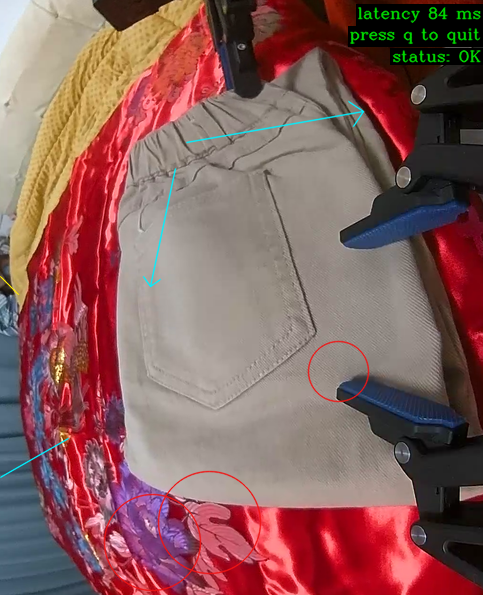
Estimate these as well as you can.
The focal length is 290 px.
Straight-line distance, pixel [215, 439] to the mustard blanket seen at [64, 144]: 977 mm.
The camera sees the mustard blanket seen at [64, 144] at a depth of 708 mm.
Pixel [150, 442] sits 159 mm from the camera.
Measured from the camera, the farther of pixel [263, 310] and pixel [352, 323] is pixel [263, 310].
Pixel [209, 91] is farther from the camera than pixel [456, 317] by 159 mm.
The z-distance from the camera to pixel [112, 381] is 312 mm.
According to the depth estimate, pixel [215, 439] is 138 mm from the camera.
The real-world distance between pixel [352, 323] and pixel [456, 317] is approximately 47 mm.
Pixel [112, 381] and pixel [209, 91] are 343 mm apart.
